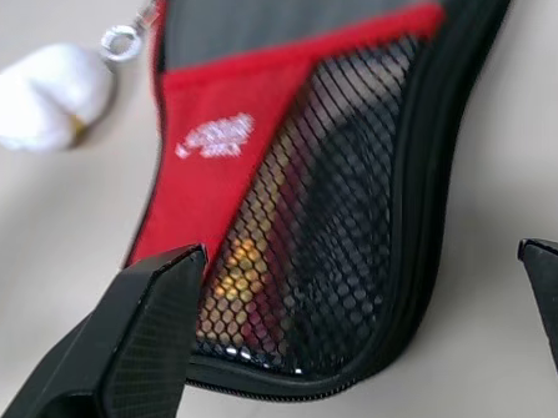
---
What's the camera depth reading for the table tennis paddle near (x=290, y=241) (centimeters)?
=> 16.2 centimetres
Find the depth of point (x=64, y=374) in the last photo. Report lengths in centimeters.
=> 6.2 centimetres
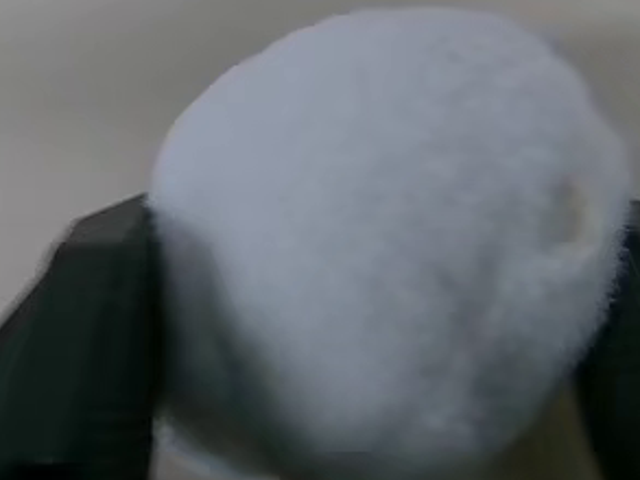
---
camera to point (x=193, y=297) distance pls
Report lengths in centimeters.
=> 8.0 centimetres
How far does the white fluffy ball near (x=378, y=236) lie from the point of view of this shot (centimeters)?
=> 7.3 centimetres
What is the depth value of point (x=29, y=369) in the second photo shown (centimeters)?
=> 6.8 centimetres
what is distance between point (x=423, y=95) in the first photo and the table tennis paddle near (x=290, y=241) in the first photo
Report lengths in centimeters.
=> 6.4 centimetres
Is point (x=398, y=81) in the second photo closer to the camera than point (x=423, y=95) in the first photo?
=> yes
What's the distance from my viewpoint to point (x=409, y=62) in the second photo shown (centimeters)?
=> 7.9 centimetres
